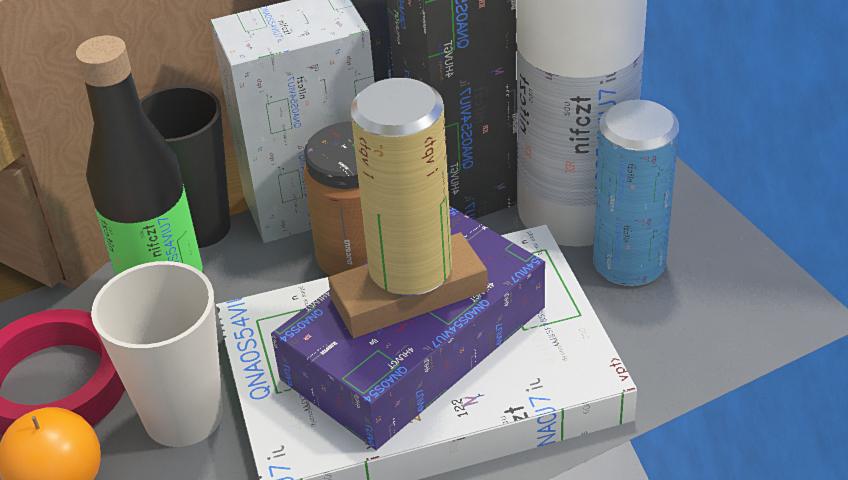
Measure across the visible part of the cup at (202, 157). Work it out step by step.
True span ≈ 11.7 cm
Edge pixels: (173, 86), (230, 226)
Apparent span = √((230 − 173)² + (226 − 86)²) = 151 px
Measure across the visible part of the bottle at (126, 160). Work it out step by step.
True span ≈ 5.6 cm
Edge pixels: (86, 170), (172, 149)
Apparent span = √((172 − 86)² + (170 − 149)²) = 89 px
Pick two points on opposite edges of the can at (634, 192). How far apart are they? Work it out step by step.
True span ≈ 5.2 cm
Edge pixels: (596, 190), (672, 194)
Apparent span = √((672 − 596)² + (194 − 190)²) = 76 px
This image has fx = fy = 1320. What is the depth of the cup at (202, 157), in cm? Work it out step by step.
Distance from the camera = focal length × true span / apparent span = 1320 × 11.7 / 151 = 102.3 cm
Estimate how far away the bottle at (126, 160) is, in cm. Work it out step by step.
Distance from the camera = focal length × true span / apparent span = 1320 × 5.6 / 89 = 83.1 cm
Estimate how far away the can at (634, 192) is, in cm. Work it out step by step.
Distance from the camera = focal length × true span / apparent span = 1320 × 5.2 / 76 = 90.3 cm
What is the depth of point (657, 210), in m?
0.907
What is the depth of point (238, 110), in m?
0.928
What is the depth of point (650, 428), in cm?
86.0
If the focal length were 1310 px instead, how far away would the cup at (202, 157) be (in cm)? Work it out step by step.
Distance from the camera = focal length × true span / apparent span = 1310 × 11.7 / 151 = 101.5 cm
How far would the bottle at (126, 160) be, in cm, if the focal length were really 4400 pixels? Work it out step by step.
Distance from the camera = focal length × true span / apparent span = 4400 × 5.6 / 89 = 276.9 cm
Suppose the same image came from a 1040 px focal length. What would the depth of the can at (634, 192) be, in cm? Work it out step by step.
Distance from the camera = focal length × true span / apparent span = 1040 × 5.2 / 76 = 71.2 cm
